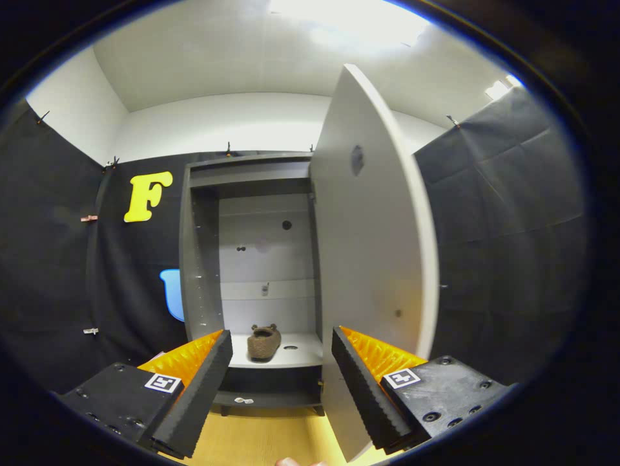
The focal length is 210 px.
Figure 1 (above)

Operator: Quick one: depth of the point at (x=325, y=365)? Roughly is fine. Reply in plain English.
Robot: I'd say 423 millimeters.
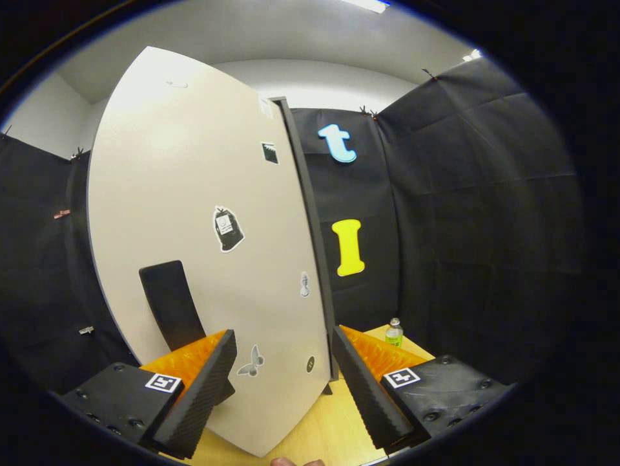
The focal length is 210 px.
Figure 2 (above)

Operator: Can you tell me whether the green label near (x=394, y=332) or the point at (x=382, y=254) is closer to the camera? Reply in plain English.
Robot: the green label near (x=394, y=332)
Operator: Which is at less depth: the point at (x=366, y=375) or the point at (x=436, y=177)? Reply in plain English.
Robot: That would be the point at (x=366, y=375).
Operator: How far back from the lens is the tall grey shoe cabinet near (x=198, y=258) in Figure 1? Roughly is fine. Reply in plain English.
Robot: It's 549 millimeters away.
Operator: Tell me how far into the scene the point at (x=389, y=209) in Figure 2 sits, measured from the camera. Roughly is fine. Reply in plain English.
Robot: Approximately 1097 millimeters.
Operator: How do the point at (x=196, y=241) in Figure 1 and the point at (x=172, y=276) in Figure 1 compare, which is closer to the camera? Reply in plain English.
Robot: The point at (x=196, y=241) in Figure 1 is closer to the camera.
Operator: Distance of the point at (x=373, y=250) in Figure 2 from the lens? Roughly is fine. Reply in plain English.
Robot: 1066 millimeters from the camera.
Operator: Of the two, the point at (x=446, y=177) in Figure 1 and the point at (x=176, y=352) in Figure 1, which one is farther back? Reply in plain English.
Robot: The point at (x=446, y=177) in Figure 1, it's more distant.
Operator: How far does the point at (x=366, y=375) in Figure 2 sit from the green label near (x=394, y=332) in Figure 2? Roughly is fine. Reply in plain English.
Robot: Looks like 599 millimeters.
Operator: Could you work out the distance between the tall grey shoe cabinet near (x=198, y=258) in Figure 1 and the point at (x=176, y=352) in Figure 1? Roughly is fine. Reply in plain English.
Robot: ~527 millimeters
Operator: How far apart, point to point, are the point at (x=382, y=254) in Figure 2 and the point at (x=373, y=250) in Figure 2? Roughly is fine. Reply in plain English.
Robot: The distance is about 66 millimeters.
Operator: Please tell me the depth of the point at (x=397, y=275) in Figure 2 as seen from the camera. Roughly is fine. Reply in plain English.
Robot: Maybe 1108 millimeters.
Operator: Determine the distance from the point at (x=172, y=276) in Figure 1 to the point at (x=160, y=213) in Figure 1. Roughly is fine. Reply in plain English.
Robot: It's about 366 millimeters.
